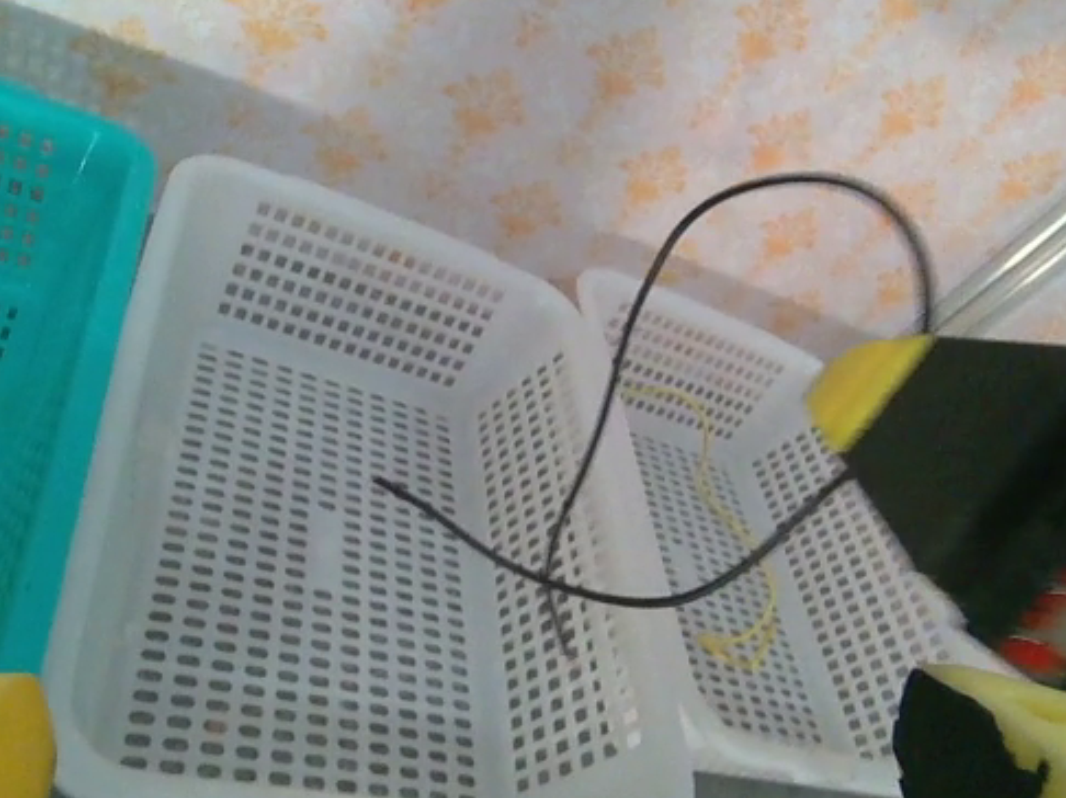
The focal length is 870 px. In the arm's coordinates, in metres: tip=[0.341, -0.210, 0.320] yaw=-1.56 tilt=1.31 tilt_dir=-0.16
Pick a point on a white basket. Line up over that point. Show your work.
White basket: pixel (286, 665)
Going straight down, the gripper lands: below the picture
Error right in the picture ≈ 0.072 m
Error up in the picture ≈ 0.166 m
Picture right, in the arm's axes = (cos(yaw), sin(yaw)) = (cos(-1.56), sin(-1.56)) = (0.011, -1.000)
Picture up, in the arm's axes = (-sin(yaw), cos(yaw)) = (1.000, 0.011)
Move = error right · picture right + error up · picture up = 0.072 · (0.011, -1.000) + 0.166 · (1.000, 0.011) = (0.167, -0.070) m
New position = tip + move = (0.341, -0.210) + (0.167, -0.070) = (0.508, -0.280) m
Distance to move = √(0.167² + (-0.070)²) = 0.181 m
Already lined up (within 0.02 m)? 0.181 ≥ 0.02, so no
